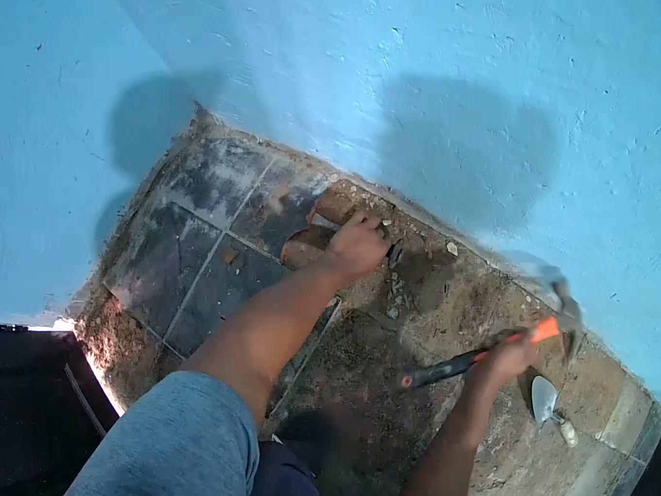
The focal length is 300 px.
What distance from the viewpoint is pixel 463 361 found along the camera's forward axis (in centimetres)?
42.0

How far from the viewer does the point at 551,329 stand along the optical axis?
0.369m

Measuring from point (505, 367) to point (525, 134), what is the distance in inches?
12.06

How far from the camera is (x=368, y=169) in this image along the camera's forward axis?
56.7 cm

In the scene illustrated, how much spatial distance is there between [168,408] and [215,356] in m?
0.076

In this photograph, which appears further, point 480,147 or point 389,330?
point 389,330

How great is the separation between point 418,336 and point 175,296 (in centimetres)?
54.9

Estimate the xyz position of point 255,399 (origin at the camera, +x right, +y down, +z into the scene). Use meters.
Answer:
(-0.063, 0.129, 0.228)

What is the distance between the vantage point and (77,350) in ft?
1.897

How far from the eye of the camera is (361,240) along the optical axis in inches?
19.61

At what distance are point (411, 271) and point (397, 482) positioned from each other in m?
0.487

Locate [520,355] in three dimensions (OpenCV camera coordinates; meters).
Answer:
(0.282, 0.153, 0.356)

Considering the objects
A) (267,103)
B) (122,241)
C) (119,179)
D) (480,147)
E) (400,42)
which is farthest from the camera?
(122,241)

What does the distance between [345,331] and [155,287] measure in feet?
1.516

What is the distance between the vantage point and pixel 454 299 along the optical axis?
0.599m

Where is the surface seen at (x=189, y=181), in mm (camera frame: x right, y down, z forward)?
(-355, -174, 694)

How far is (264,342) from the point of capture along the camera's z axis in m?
0.277

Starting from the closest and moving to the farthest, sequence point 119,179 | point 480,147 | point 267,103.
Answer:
point 480,147, point 267,103, point 119,179

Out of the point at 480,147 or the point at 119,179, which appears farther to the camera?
the point at 119,179

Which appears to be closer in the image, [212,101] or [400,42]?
[400,42]

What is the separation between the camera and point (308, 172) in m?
0.669

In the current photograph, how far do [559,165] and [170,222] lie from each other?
77.5 cm

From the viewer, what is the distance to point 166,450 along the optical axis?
0.144 meters
